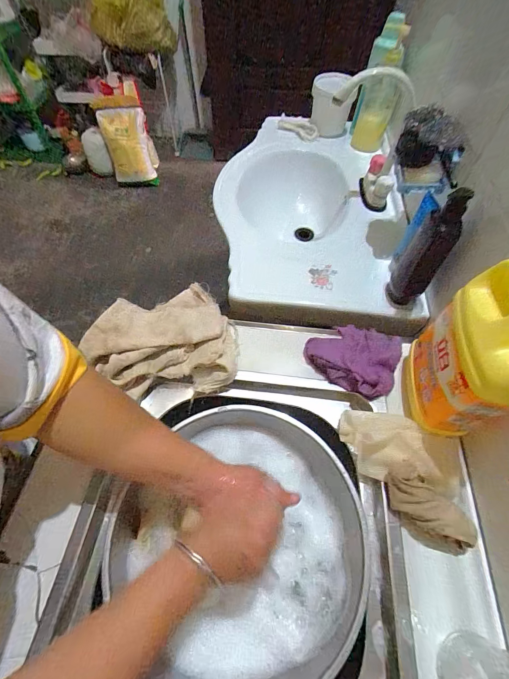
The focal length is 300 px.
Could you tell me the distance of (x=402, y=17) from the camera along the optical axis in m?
0.656

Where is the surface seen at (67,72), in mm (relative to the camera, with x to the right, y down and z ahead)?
(-1186, -1686, 1928)

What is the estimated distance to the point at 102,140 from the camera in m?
1.949

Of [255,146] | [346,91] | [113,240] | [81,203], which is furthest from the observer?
[81,203]

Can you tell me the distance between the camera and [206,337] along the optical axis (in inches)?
19.32

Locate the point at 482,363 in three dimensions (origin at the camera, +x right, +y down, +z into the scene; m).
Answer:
(0.236, 0.025, 0.315)

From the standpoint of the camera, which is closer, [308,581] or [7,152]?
[308,581]

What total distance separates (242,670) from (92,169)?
8.350ft

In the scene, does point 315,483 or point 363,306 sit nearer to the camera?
point 315,483

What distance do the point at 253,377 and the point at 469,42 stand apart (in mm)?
969

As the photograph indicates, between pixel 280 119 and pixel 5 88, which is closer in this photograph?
pixel 280 119

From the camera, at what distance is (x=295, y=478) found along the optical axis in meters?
0.484

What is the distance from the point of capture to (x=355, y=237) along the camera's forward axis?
70.2 centimetres

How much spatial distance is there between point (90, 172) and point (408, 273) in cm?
231.5

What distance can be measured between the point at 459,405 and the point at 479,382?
0.043 m

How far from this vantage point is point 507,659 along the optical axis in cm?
28.5

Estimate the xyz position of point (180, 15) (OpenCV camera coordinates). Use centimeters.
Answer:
(-34.6, -151.4, 142.6)

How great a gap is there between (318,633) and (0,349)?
0.471m

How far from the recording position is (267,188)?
2.921ft

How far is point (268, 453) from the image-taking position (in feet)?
1.632

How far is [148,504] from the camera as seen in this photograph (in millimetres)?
434

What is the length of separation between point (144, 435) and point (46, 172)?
249.2 centimetres

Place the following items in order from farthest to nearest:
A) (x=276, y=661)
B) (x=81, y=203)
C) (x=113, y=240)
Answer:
(x=81, y=203), (x=113, y=240), (x=276, y=661)
